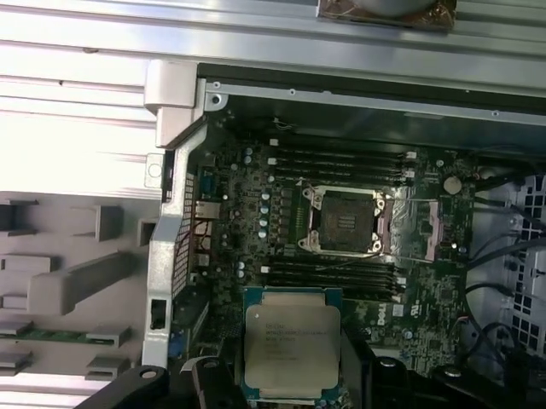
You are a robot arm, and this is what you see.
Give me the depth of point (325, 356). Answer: About 0.147 m.
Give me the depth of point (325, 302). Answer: About 0.153 m.
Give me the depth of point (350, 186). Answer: About 0.377 m.
